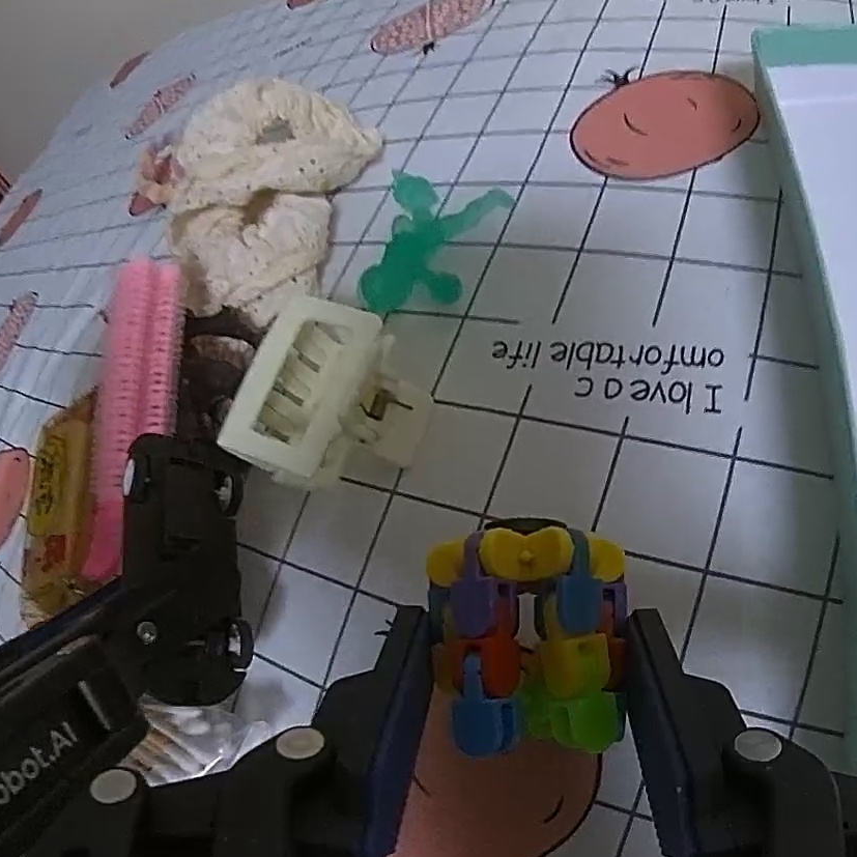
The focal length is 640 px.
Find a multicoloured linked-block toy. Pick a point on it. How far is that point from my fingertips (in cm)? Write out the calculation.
Where the fingertips would meet: pixel (524, 633), depth ≈ 12.9 cm
Multicoloured linked-block toy: pixel (563, 687), depth ≈ 10.0 cm
Forward = object depth − fingertip depth = 10.0 − 12.9 = -2.9 cm
Right of the fingertips ≈ 0.6 cm
Down from the fingertips ≈ 0.1 cm
Distance = √(forward² + right² + down²) = √((-2.9)² + 0.6² + 0.1²) = 3.0 cm
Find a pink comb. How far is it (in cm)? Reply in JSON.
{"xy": [143, 322], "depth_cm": 16.8}
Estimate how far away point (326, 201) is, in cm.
21.7
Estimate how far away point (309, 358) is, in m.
0.16
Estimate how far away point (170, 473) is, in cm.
15.3
